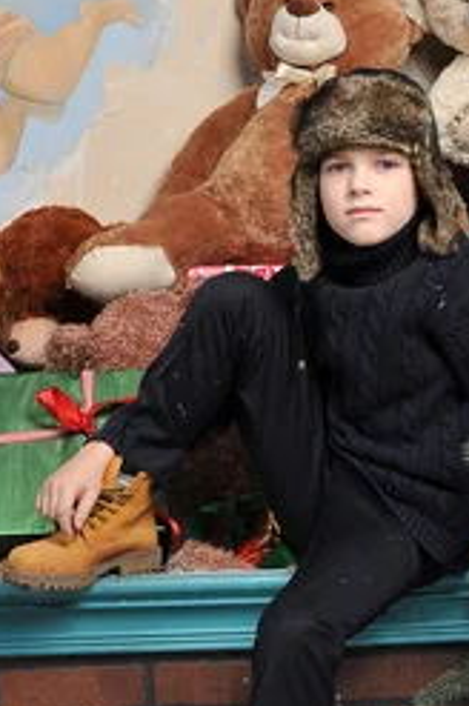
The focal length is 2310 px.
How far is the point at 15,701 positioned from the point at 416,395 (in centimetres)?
90

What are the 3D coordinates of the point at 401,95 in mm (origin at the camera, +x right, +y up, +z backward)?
(297, 457, -4088)

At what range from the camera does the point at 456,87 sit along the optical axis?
6028mm

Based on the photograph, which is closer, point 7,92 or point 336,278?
point 336,278

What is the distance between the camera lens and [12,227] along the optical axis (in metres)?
5.92

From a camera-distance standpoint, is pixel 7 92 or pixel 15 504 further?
pixel 7 92

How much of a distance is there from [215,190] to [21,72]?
821mm

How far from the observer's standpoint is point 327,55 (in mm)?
6160

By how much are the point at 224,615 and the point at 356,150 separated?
0.87 metres

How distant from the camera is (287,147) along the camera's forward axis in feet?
19.4

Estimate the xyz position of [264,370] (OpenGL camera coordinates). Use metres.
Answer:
(0.05, -0.03, -4.16)

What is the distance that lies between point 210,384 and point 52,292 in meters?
1.82

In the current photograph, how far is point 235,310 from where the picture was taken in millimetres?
4156

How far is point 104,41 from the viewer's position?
6456 mm

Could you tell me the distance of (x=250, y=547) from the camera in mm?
4486

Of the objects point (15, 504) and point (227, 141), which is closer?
point (15, 504)

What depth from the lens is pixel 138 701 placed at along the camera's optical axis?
419cm

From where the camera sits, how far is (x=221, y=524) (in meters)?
4.64

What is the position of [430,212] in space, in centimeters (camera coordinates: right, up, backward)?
(35, 25, -416)

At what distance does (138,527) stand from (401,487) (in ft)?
1.55

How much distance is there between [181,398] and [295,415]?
0.21m
